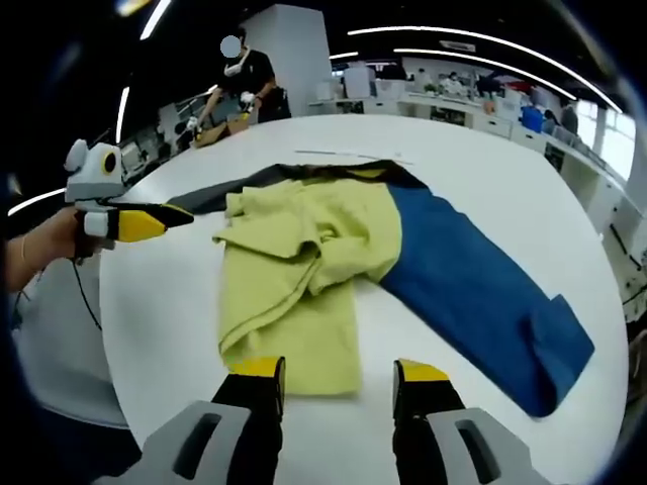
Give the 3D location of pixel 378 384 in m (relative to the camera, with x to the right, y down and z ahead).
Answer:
(0.030, 0.083, 0.124)

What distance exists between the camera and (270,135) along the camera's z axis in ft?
2.376

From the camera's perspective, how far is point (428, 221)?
0.220 metres

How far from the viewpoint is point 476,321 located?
13.7 centimetres

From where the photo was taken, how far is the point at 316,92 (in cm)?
209.7

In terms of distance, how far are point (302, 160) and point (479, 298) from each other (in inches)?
16.47

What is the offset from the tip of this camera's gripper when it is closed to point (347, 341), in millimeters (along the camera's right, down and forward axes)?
(-2, 3, 17)

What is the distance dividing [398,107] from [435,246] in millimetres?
2271

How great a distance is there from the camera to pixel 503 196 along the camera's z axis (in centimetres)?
24.1

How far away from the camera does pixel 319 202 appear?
0.875 ft

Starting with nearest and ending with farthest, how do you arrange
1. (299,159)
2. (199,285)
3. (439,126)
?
(199,285)
(299,159)
(439,126)

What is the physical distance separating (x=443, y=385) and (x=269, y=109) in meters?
1.833

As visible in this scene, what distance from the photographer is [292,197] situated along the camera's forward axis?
264mm

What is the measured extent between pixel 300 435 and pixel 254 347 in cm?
7.5

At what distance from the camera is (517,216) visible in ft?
0.683

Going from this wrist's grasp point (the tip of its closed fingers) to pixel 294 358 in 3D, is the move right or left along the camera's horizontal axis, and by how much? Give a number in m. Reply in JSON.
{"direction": "left", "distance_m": 0.040}

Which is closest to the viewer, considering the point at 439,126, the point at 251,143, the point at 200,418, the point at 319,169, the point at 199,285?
the point at 200,418

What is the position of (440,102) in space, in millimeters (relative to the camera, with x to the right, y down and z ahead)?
(1118, -1658, 1606)

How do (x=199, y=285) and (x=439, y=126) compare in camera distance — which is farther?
(x=439, y=126)

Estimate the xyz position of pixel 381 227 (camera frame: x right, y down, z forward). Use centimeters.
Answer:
(4.8, -3.2, 21.1)

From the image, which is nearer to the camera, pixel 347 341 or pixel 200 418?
pixel 200 418

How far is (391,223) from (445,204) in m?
0.088

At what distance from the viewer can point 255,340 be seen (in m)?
0.149

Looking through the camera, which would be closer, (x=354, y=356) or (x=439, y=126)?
(x=354, y=356)

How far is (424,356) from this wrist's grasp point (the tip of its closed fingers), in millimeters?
54

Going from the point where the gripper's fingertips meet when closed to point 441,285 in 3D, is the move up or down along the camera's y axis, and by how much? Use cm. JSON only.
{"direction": "up", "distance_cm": 3.4}

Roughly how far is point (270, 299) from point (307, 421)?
0.098 meters
